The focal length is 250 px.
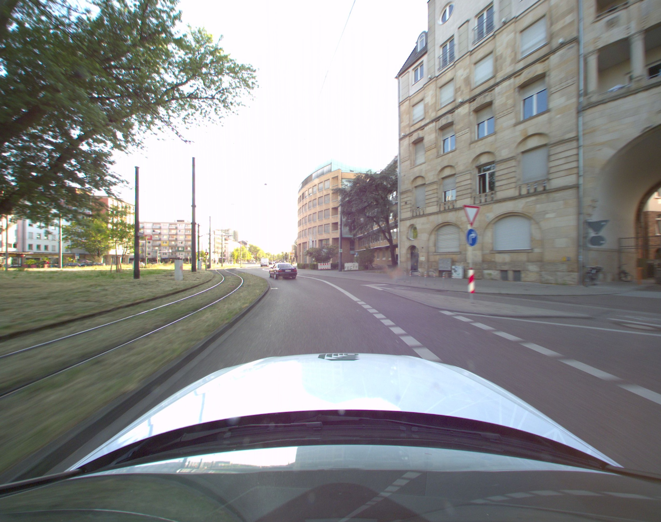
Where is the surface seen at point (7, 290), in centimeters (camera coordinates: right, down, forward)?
(-1196, 113, 901)

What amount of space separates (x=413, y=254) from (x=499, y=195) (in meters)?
8.93

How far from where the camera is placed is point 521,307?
281 inches

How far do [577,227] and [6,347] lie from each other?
21.6 metres

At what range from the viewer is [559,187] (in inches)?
559

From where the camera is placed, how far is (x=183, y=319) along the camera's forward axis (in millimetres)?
6185

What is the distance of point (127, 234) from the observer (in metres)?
20.6

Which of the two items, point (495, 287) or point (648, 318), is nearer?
point (648, 318)

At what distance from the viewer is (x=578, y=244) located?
1368 centimetres

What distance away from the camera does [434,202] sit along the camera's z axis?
21394 mm

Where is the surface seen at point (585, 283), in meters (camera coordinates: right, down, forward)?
(13.69, 1.29, 13.51)

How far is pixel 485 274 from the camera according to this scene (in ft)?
58.7

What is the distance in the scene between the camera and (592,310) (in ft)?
23.7

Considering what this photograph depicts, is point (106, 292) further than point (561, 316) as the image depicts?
Yes

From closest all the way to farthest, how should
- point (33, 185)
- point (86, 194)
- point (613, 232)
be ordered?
point (33, 185), point (86, 194), point (613, 232)

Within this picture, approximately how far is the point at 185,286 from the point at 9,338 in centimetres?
866

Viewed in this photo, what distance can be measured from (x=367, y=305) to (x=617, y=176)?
18.9 m

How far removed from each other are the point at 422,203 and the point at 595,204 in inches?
454

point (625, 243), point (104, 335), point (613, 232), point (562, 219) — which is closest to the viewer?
point (104, 335)

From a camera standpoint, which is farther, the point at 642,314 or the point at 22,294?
the point at 22,294

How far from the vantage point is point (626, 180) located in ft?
52.9

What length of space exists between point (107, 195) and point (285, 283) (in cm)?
1007

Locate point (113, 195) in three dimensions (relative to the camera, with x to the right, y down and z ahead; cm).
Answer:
(-914, -261, 1018)
